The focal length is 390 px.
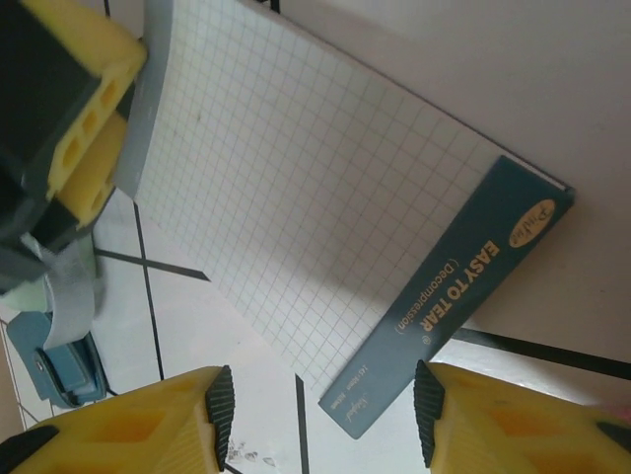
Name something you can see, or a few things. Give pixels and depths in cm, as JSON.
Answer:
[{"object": "teal binding strip", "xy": [449, 296], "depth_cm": 10.3}, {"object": "grid notepad", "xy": [325, 197], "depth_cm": 12.5}]

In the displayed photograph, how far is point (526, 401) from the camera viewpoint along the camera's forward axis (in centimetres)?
6.9

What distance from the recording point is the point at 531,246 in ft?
0.292

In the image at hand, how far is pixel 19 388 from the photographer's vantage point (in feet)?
1.342

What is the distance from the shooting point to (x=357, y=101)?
111 mm

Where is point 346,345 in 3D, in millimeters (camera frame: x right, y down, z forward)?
(11, 35, 132)

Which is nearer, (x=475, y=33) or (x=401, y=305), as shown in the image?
(x=475, y=33)

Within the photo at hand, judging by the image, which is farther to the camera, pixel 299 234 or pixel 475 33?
pixel 299 234

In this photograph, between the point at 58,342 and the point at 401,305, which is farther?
the point at 58,342

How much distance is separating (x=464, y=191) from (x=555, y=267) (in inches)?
1.08

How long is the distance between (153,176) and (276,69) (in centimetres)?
8.5

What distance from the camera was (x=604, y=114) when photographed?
0.259 ft

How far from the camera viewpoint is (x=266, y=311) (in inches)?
6.00

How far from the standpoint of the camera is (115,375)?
25.2 cm

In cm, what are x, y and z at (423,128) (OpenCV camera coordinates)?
(2.8, -2.9, 10.2)

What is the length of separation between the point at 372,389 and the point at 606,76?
10.4 cm

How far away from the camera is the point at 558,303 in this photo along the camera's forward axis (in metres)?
0.091

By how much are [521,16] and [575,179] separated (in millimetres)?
37
